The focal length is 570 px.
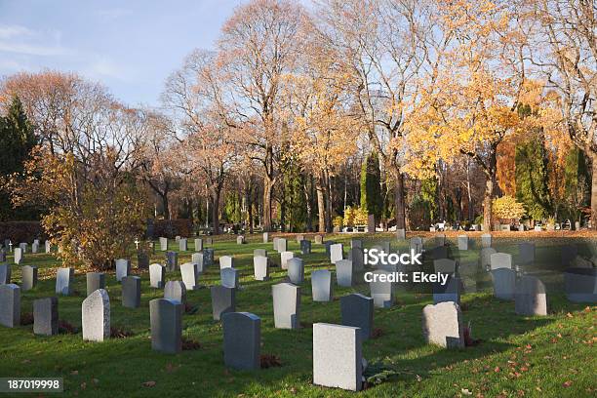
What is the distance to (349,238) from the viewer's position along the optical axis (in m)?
31.2

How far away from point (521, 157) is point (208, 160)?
80.2 ft

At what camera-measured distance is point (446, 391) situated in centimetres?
675

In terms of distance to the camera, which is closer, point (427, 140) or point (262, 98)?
point (427, 140)

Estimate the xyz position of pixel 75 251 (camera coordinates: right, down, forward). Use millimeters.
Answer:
(-7703, 1804, 19609)

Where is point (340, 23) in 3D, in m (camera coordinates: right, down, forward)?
(2.22, -9.18, 29.73)

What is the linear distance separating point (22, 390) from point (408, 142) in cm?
2381

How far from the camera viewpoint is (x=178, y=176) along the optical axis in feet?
178

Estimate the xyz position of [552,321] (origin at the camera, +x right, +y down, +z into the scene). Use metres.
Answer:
(4.88, 2.35, 10.90)

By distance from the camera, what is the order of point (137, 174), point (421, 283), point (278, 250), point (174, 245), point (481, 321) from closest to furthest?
point (481, 321) → point (421, 283) → point (278, 250) → point (174, 245) → point (137, 174)

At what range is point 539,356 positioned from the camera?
27.3 feet

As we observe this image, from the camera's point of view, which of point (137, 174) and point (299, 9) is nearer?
point (299, 9)

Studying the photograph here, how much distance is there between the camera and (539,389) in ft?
22.1

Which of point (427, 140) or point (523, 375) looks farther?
point (427, 140)

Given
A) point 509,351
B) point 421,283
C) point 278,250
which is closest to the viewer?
point 509,351

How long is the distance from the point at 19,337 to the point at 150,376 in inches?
160

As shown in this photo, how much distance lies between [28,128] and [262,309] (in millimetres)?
39404

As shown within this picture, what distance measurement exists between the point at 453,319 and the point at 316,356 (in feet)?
9.24

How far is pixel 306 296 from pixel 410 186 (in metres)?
53.9

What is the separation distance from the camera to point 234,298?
447 inches

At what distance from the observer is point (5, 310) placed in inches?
448

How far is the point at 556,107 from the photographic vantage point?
3428 centimetres

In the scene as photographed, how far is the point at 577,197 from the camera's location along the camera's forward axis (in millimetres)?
43312
